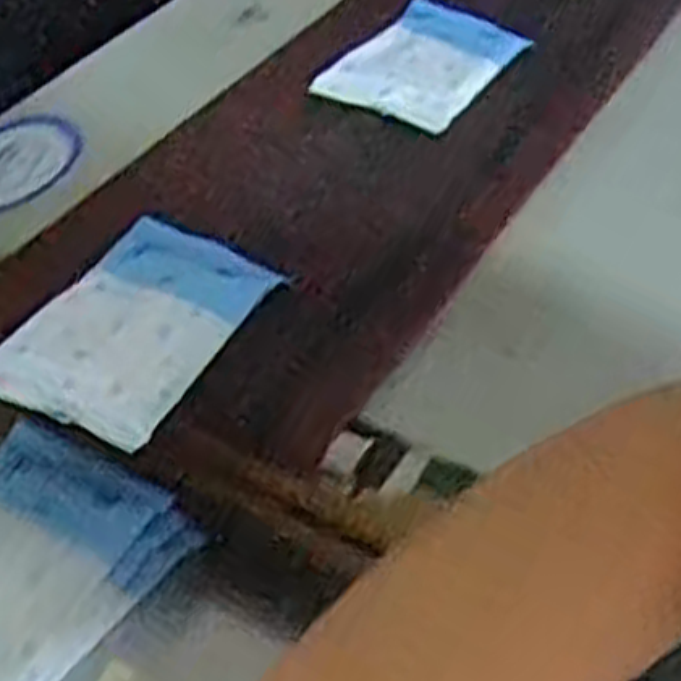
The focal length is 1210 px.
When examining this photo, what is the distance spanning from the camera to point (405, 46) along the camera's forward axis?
73.6 cm

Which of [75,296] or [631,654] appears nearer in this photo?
[631,654]

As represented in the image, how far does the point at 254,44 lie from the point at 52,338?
14.98 inches

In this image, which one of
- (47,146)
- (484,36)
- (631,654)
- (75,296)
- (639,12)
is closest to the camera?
(631,654)

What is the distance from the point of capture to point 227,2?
2.777ft

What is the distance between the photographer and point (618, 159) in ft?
4.769

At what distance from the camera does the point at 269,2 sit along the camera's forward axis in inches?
33.90

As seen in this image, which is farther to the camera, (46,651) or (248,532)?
(248,532)

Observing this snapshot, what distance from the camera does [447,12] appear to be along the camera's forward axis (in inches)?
30.56

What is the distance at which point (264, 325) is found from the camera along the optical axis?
1.922 feet

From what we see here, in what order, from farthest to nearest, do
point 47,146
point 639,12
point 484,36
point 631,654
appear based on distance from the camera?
point 639,12
point 484,36
point 47,146
point 631,654

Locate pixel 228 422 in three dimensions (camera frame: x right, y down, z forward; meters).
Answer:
(-0.055, 0.040, 0.601)

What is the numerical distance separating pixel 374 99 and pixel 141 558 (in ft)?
0.986

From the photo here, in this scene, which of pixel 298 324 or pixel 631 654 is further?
pixel 298 324

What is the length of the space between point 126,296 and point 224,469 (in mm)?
101

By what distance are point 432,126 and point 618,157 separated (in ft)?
2.710

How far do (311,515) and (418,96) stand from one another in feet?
0.849

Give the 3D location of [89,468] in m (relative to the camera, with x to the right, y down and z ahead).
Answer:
(-0.117, 0.060, 0.578)

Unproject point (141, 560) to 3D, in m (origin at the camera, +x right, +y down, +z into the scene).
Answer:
(-0.090, 0.100, 0.563)

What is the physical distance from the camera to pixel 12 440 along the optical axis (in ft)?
1.900

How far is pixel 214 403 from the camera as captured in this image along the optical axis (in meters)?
0.599

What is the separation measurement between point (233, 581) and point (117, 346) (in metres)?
0.151

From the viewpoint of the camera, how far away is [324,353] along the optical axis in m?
0.605
